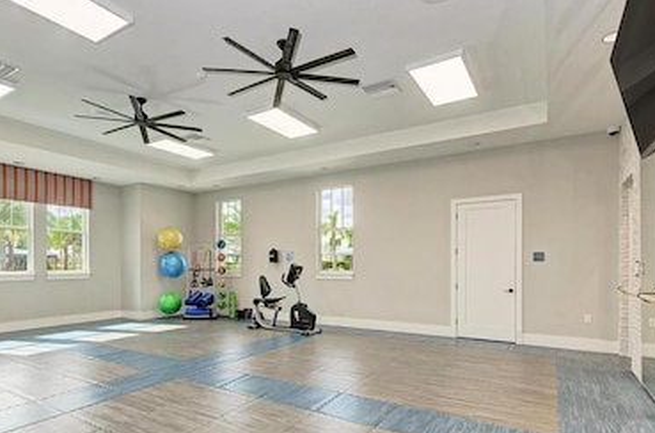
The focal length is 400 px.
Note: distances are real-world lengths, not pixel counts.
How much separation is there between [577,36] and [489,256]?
12.8 feet

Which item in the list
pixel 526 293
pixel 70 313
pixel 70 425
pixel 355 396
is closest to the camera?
pixel 70 425

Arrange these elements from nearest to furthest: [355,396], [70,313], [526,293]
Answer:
[355,396], [526,293], [70,313]

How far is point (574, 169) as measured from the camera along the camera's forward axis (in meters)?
6.61

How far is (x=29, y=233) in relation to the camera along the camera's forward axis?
7691 millimetres

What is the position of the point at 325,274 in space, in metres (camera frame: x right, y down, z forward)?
(-0.10, 1.27, 8.44)

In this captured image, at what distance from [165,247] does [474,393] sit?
7.56 m

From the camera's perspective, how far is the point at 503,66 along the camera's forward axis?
193 inches

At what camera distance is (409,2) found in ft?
12.2

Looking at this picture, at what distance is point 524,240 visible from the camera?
682cm

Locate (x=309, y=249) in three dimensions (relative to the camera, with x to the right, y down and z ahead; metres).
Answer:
(-0.45, 0.77, 8.72)

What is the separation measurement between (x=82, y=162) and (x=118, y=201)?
7.97 ft

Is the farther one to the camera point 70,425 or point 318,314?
point 318,314

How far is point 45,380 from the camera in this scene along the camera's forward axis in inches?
160

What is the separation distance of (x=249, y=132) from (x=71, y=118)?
268 centimetres

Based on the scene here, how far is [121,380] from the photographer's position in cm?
417

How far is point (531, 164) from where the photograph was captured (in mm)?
6906

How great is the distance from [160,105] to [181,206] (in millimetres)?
4938

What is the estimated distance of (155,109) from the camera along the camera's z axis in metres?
5.78

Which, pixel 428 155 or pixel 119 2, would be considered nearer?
pixel 119 2

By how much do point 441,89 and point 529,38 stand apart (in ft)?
3.92

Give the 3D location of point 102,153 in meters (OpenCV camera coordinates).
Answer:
(-4.22, -1.12, 7.29)
